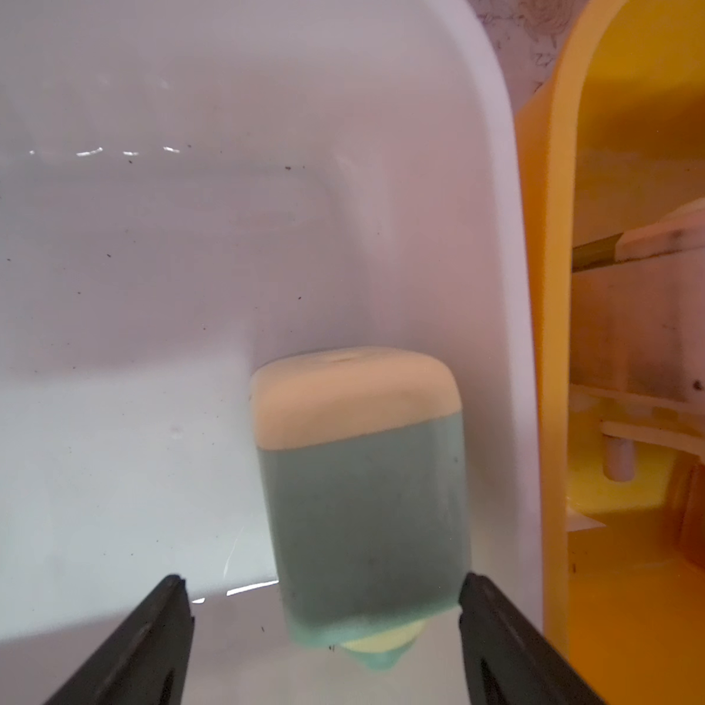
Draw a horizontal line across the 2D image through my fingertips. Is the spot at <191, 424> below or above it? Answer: above
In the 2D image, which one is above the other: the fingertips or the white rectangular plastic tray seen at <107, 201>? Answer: the white rectangular plastic tray seen at <107, 201>
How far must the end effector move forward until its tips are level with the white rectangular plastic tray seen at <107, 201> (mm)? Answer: 96 mm
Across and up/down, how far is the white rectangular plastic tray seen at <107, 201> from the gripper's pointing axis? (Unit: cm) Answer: 8.3 cm to the left, then 7.3 cm up
